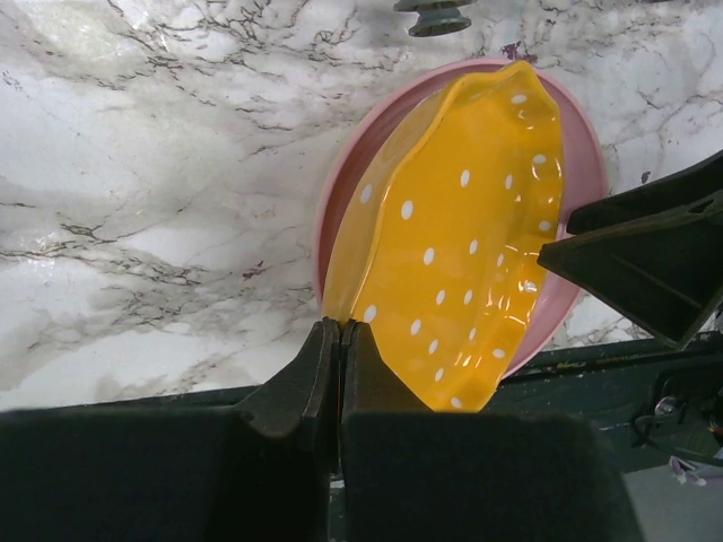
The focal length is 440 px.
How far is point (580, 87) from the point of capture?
286 millimetres

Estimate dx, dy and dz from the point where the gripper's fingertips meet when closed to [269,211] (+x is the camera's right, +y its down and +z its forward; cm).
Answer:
(-4.7, -5.5, 9.8)

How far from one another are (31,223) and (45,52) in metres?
0.078

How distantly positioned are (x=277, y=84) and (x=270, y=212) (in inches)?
2.65

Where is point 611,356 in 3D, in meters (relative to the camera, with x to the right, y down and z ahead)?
(0.217, 0.070, 0.387)

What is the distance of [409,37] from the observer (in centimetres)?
24.1

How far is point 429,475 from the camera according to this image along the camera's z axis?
31mm

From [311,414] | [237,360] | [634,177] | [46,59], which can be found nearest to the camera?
[311,414]

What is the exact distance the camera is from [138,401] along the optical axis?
25.9 cm

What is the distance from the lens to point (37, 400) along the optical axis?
0.240 meters

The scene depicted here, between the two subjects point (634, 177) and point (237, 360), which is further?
point (634, 177)

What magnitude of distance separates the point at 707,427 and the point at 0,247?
0.609m

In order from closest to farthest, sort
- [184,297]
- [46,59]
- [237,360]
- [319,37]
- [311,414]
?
[311,414]
[46,59]
[319,37]
[184,297]
[237,360]

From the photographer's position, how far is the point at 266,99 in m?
0.228

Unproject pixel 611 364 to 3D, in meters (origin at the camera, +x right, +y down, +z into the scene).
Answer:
(0.219, 0.078, 0.390)

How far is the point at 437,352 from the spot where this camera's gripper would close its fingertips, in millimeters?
98

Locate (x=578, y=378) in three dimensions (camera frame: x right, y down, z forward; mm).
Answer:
(186, 89, 382)

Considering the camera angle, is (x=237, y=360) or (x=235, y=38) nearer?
(x=235, y=38)

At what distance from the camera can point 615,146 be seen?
0.311m

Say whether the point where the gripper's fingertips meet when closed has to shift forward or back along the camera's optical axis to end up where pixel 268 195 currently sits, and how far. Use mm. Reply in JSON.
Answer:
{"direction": "forward", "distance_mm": 95}

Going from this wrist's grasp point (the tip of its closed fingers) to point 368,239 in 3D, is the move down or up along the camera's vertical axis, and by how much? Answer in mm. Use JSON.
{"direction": "up", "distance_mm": 31}

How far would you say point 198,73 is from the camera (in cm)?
21.4

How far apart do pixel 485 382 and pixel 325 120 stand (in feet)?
0.567

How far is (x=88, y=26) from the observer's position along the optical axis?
7.65 inches

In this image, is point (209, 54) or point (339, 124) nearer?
point (209, 54)

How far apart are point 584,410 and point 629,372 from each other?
5.5 cm

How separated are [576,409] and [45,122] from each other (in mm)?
431
